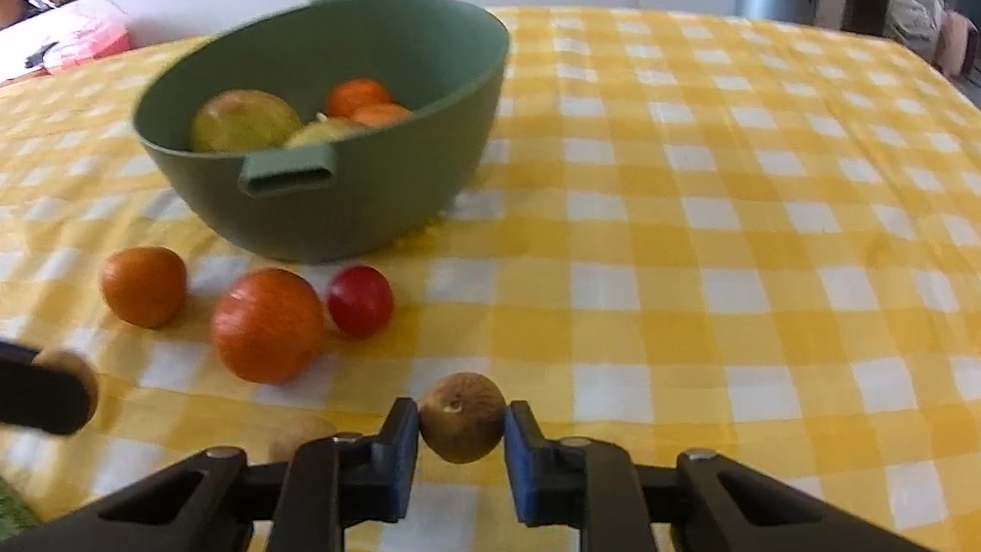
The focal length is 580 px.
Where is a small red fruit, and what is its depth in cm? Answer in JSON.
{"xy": [358, 296], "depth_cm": 22.7}
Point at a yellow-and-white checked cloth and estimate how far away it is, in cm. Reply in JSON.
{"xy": [767, 244], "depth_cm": 26.2}
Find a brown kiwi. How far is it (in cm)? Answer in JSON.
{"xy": [464, 406], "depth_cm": 13.8}
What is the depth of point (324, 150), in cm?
19.4
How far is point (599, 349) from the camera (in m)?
0.225
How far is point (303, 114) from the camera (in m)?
0.361
